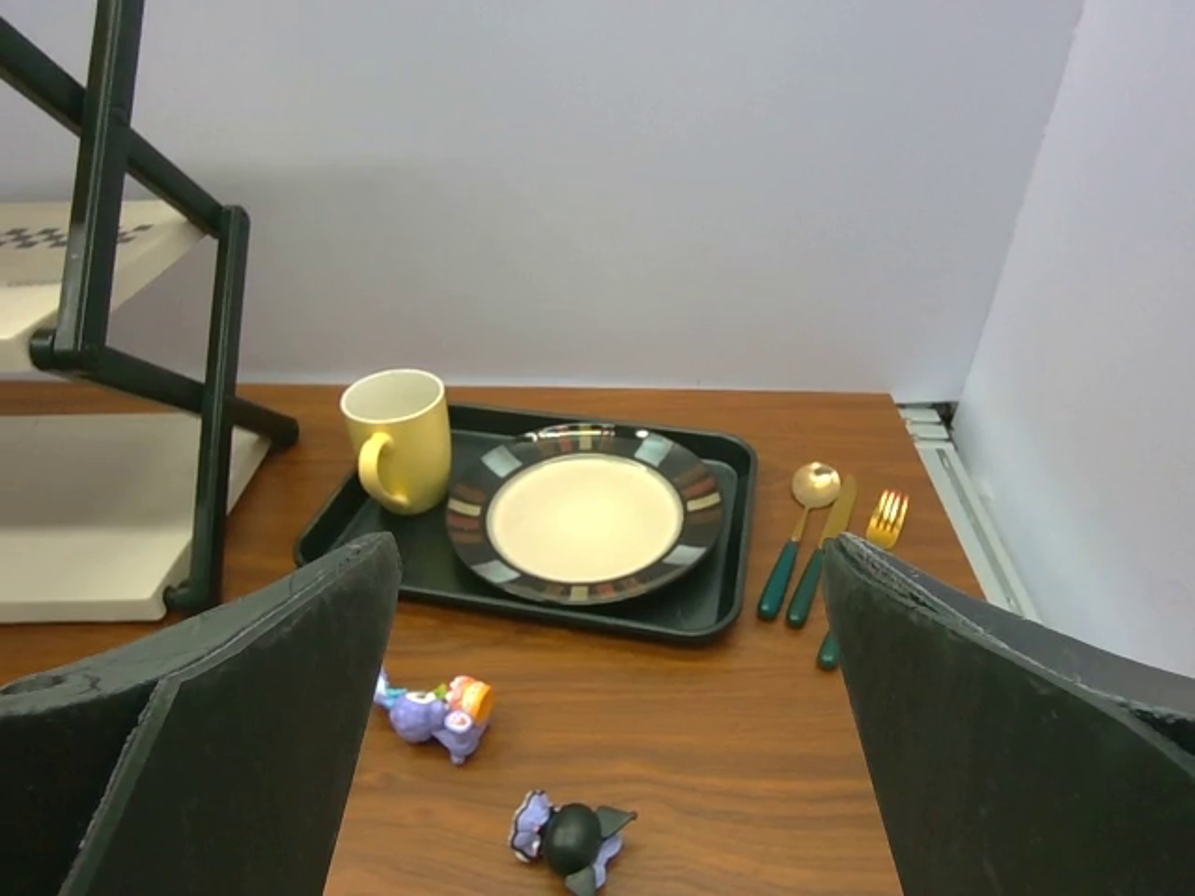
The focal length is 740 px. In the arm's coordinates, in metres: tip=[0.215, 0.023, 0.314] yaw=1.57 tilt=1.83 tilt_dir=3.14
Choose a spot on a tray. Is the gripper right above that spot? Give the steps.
Tray: pixel (691, 611)
Going straight down, the gripper lands: below the picture
Error right in the picture ≈ 0.048 m
Error up in the picture ≈ 0.258 m
Picture right, in the arm's axes = (cos(yaw), sin(yaw)) = (cos(1.57), sin(1.57)) = (0.001, 1.000)
Picture up, in the arm's axes = (-sin(yaw), cos(yaw)) = (-1.000, 0.001)
Move = error right × picture right + error up × picture up = 0.048 × (0.001, 1.000) + 0.258 × (-1.000, 0.001) = (-0.258, 0.048) m
Goal = tip + move = (0.215, 0.023) + (-0.258, 0.048) = (-0.043, 0.071) m
Distance to move = √((-0.258)² + 0.048²) = 0.262 m
Lined up (within 0.02 m)? 0.262 ≥ 0.02, so no
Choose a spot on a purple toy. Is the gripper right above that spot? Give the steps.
Purple toy: pixel (450, 714)
Going straight down, the gripper lands: below the picture
Error right in the picture ≈ -0.101 m
Error up in the picture ≈ 0.150 m
Picture right, in the arm's axes = (cos(yaw), sin(yaw)) = (cos(1.57), sin(1.57)) = (0.001, 1.000)
Picture up, in the arm's axes = (-sin(yaw), cos(yaw)) = (-1.000, 0.001)
Move = error right × picture right + error up × picture up = -0.101 × (0.001, 1.000) + 0.150 × (-1.000, 0.001) = (-0.150, -0.101) m
Goal = tip + move = (0.215, 0.023) + (-0.150, -0.101) = (0.065, -0.078) m
Distance to move = √((-0.150)² + (-0.101)²) = 0.181 m
Lined up (within 0.02 m)? 0.181 ≥ 0.02, so no
